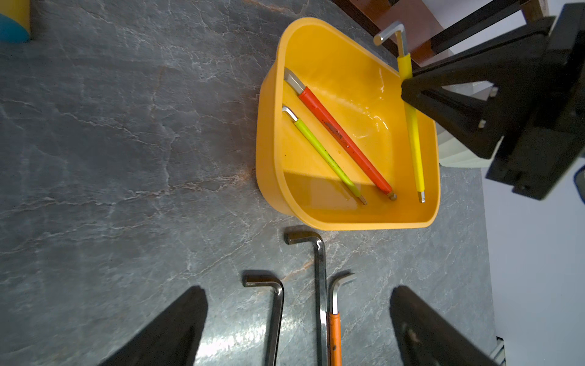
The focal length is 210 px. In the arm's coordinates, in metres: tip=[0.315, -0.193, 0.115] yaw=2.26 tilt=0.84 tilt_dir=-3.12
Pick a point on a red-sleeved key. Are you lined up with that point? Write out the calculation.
Red-sleeved key: pixel (342, 136)
Where the gripper would land if lowered vertically: (228, 259)
Offset right in the picture ≈ 0.125 m
Offset up in the picture ≈ 0.123 m
Picture right, in the arm's axes = (cos(yaw), sin(yaw)) = (cos(2.26), sin(2.26)) = (-0.636, 0.772)
Picture up, in the arm's axes = (-sin(yaw), cos(yaw)) = (-0.772, -0.636)
Move = offset right * picture right + offset up * picture up = 0.125 * (-0.636, 0.772) + 0.123 * (-0.772, -0.636) = (-0.174, 0.018) m
New position = tip + move = (0.315, -0.193) + (-0.174, 0.018) = (0.141, -0.175) m
Distance to move = sqrt((-0.174)^2 + 0.018^2) = 0.175 m
Lined up (within 0.02 m)? 0.175 >= 0.02, so no
